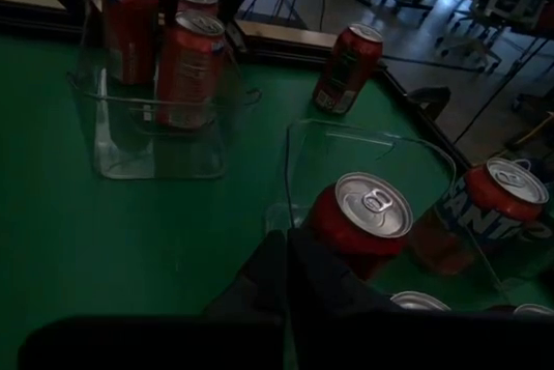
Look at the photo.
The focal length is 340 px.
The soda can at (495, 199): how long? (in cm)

13.0 centimeters, roughly.

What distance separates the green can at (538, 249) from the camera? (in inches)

Somewhere near 12.2 inches.

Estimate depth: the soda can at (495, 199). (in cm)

Around 28.8 centimeters.

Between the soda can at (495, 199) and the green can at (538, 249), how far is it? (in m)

Roughly 0.077 meters.

